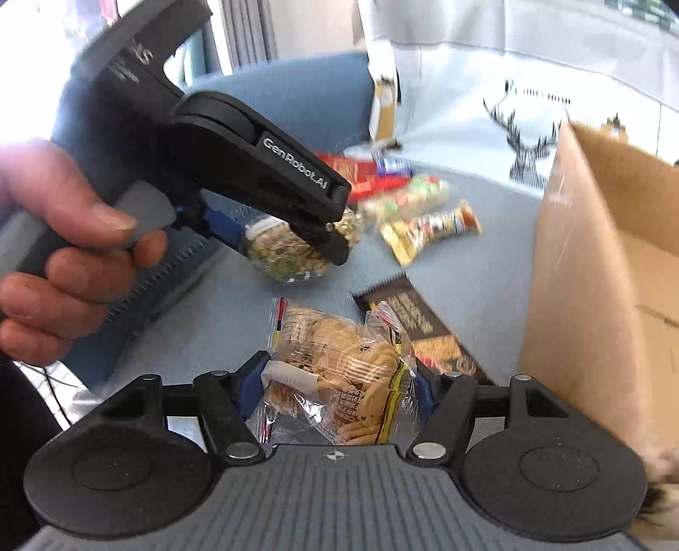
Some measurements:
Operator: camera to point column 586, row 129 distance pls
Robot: 220 mm.
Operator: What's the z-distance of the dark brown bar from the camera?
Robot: 219 mm.
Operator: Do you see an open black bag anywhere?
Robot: No.
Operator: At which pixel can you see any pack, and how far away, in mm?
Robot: column 284, row 259, 208 mm
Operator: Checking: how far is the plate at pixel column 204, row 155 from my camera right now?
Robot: No plate visible.
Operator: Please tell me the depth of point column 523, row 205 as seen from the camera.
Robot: 350 mm.
